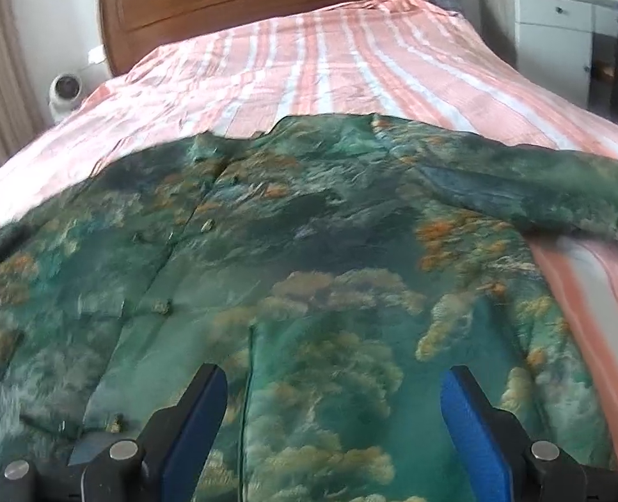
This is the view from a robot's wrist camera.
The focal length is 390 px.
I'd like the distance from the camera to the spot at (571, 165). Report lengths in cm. 28.9 cm
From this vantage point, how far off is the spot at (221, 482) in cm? 14.4 cm
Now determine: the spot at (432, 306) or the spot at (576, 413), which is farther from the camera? the spot at (432, 306)
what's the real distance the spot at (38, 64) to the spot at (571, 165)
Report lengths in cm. 265.7 cm
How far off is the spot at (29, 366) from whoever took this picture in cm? 21.1 cm
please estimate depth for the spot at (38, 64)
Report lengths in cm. 179.1 cm
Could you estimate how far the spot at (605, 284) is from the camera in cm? 20.7 cm
